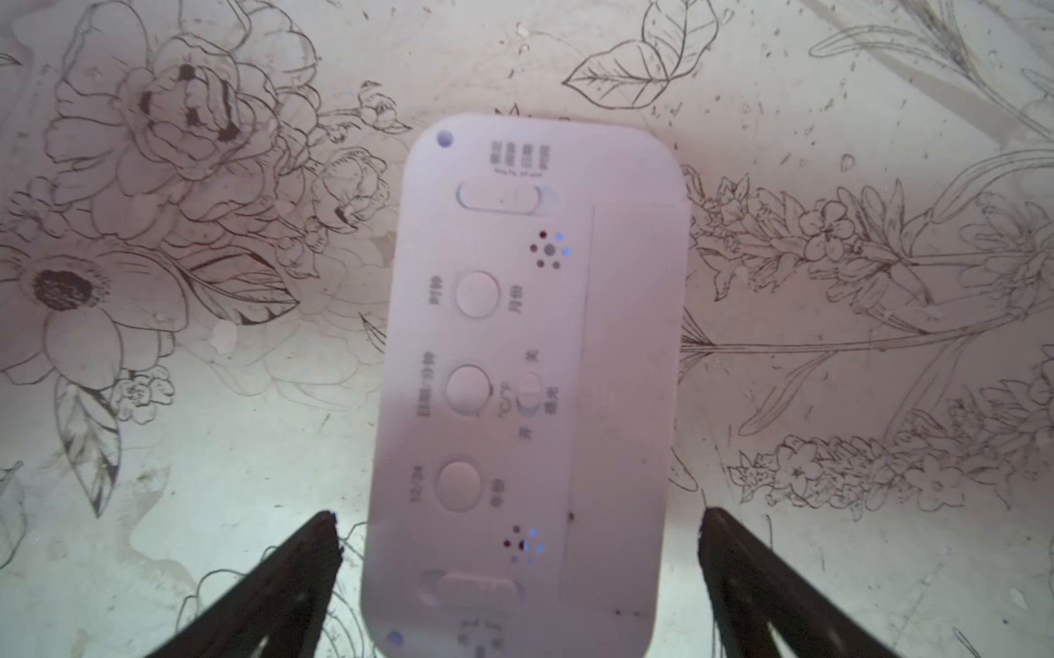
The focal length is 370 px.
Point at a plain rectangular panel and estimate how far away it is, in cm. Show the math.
Location: (628, 370)
Opposite edges: (579, 402), (673, 411)
Span in the image = √((673 - 579)² + (411 - 402)²) = 94 px
True span ≈ 2.4 cm
Distance = focal length · true span / span in the image = 370 · 2.4 / 94 = 9.4 cm
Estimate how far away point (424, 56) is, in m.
0.147
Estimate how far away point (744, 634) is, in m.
0.081
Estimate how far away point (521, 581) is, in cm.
9.3
